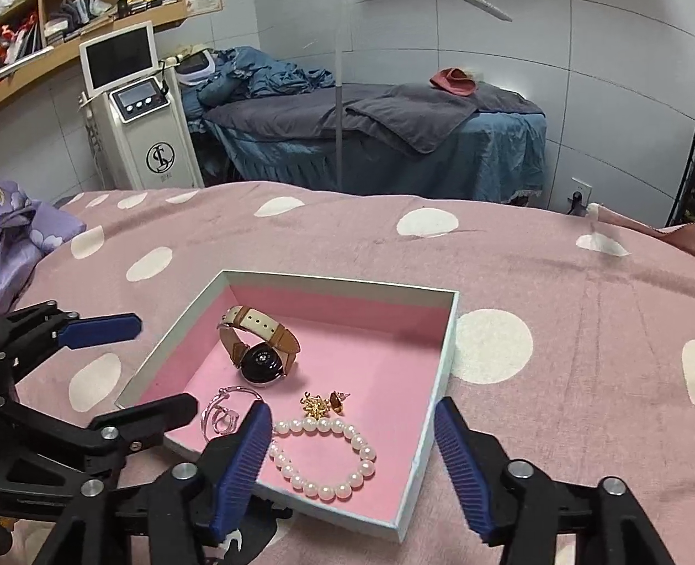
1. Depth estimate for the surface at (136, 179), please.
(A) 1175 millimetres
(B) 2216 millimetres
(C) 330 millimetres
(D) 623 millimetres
(A)
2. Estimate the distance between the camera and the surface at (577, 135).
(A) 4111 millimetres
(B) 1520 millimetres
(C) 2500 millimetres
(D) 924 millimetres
(D)
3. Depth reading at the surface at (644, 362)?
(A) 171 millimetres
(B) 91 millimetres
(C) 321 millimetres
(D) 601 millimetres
(A)
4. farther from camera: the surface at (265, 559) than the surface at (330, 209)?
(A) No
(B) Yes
(A)
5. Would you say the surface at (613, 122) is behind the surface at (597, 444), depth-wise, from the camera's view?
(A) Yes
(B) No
(A)
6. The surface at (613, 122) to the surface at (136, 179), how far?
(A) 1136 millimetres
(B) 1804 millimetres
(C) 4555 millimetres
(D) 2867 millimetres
(B)
